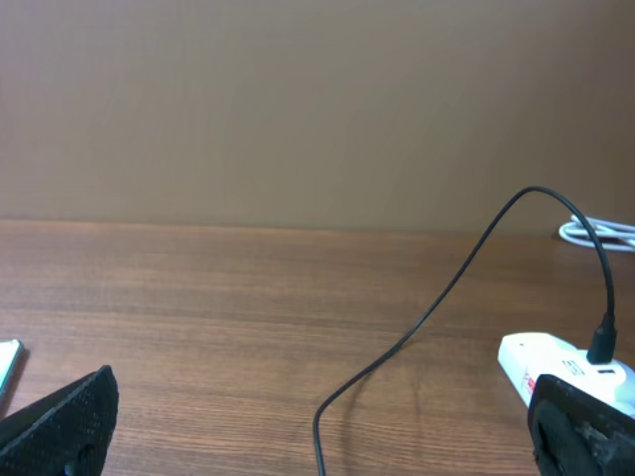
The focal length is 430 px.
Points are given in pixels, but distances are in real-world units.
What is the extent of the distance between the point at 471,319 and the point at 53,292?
45.4 centimetres

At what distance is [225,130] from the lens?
1.930ft

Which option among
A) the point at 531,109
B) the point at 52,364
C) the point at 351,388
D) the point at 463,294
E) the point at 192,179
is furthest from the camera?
the point at 192,179

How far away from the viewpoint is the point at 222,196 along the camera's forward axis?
0.63 metres

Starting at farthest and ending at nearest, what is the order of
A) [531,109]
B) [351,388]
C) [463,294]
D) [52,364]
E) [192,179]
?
[192,179], [531,109], [463,294], [52,364], [351,388]

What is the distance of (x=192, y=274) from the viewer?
1.692 ft

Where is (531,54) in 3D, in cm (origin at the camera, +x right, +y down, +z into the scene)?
(26.0, -22.3, 51.4)

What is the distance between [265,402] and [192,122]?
0.40 meters

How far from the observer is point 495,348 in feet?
1.29

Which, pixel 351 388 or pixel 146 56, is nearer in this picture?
pixel 351 388

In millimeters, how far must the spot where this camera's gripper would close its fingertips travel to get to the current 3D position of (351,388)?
270

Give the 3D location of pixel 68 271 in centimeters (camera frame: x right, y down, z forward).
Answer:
(-30.3, 4.1, 52.4)

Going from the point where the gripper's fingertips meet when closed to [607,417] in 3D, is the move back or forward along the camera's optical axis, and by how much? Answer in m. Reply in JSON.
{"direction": "back", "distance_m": 0.024}

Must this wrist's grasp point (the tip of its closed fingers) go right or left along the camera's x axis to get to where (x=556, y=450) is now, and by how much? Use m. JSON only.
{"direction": "right", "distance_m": 0.046}

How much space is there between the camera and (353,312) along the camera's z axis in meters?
0.44

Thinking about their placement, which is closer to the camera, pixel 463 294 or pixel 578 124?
pixel 463 294

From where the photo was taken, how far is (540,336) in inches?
14.34

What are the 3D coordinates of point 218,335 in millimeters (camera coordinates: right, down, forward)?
(-94, 93, 410)

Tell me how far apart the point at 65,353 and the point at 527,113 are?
22.97 inches

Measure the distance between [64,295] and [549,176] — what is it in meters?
0.62

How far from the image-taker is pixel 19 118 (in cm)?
60.4

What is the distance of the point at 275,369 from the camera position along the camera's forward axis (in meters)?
0.37

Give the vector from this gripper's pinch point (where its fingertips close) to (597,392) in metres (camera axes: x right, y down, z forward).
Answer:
(0.178, 0.064, 0.176)

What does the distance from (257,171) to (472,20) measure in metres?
0.33

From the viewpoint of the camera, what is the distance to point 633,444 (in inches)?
2.51

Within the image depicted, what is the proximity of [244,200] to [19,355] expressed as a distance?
0.34 metres
